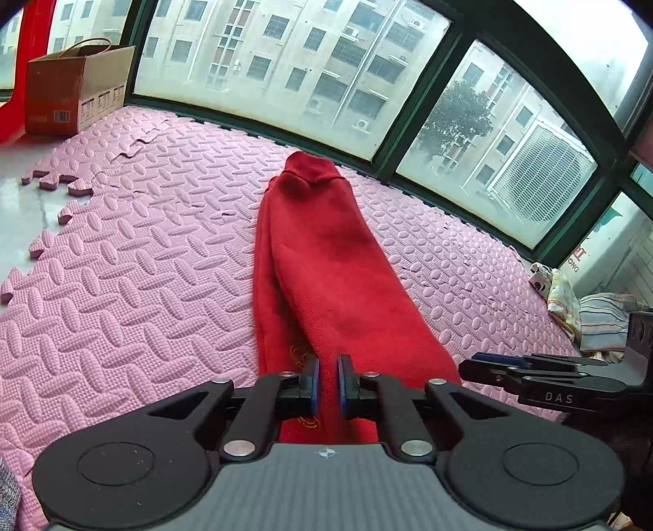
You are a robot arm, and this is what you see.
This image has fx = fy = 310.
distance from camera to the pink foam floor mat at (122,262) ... 0.22m
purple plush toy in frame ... NO
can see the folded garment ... YES
